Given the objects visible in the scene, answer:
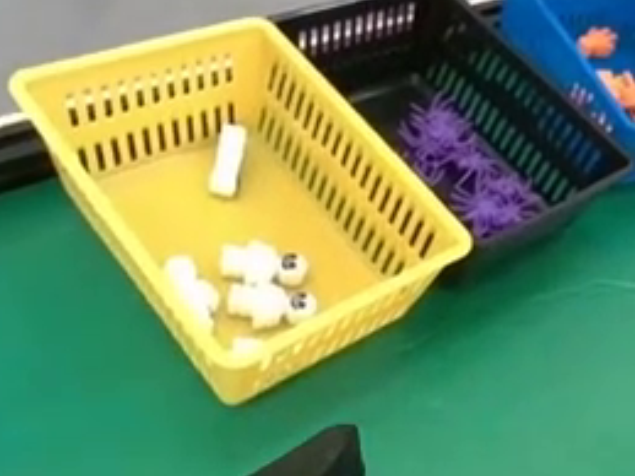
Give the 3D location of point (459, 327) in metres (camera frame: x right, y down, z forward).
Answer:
(0.063, 0.039, 0.347)

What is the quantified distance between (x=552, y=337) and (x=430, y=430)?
80 millimetres

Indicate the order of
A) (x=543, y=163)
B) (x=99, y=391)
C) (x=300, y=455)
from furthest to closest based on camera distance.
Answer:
(x=543, y=163)
(x=99, y=391)
(x=300, y=455)

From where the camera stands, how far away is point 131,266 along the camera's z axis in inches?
12.69

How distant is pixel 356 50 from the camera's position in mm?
415

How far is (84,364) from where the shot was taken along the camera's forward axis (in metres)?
0.311

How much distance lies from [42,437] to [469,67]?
267 millimetres

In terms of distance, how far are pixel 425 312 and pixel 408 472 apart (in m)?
0.078

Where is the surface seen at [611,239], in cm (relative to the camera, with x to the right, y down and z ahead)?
(15.3, 0.0, 39.8)

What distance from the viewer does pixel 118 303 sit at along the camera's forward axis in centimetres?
33.0

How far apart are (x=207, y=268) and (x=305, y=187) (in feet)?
0.205

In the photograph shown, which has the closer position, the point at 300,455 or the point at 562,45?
the point at 300,455

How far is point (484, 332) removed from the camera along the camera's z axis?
1.137 feet

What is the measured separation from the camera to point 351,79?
0.423m

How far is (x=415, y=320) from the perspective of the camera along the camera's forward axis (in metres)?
0.346

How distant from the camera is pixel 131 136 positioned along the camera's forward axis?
0.361 meters

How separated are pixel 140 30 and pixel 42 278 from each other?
1452 mm

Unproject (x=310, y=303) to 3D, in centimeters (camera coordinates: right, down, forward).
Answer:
(-0.2, 2.7, 33.2)

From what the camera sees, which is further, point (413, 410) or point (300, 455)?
point (413, 410)

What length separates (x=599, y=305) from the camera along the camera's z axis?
367 mm

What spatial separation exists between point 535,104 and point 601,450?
0.571 ft

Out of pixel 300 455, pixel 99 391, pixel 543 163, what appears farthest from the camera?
pixel 543 163
